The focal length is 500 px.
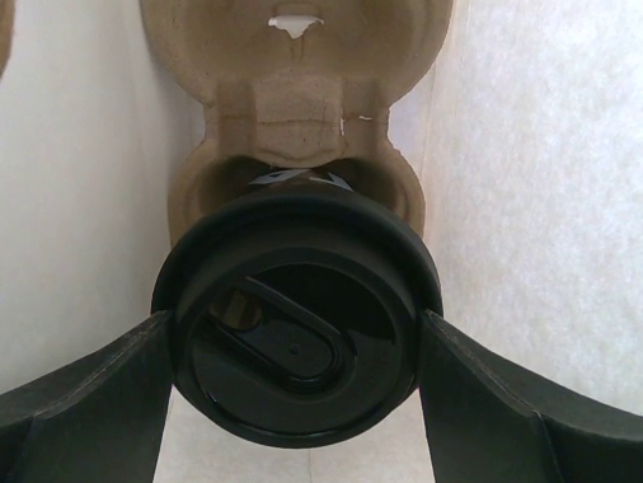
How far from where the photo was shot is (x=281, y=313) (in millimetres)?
135

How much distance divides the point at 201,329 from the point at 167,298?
17 millimetres

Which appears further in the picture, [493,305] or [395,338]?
[493,305]

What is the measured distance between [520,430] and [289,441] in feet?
0.285

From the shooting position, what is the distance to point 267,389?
5.58 inches

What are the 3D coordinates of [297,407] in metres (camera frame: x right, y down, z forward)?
(-0.007, 0.048, 0.143)

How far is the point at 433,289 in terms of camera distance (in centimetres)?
14.3

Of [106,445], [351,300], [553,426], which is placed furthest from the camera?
[351,300]

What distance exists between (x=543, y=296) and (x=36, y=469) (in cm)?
17.8

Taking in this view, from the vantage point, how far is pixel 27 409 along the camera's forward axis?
7.5 centimetres

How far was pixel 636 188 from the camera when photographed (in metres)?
0.169

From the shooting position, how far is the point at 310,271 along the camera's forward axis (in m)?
0.133

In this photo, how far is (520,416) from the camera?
7.7 centimetres

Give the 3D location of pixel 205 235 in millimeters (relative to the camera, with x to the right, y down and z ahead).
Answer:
(-33, -2, 140)

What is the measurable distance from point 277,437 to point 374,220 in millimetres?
70

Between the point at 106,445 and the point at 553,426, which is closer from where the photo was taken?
the point at 553,426

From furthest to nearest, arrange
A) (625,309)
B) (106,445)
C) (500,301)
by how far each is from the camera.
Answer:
(500,301) > (625,309) > (106,445)

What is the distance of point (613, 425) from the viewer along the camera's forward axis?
6.8 centimetres

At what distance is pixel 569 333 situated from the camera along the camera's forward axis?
0.190 metres

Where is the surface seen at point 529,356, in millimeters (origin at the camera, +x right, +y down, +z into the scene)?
(83, 46, 200)

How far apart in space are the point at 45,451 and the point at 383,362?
0.297ft

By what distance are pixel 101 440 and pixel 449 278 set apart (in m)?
0.161

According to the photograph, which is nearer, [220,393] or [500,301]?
[220,393]
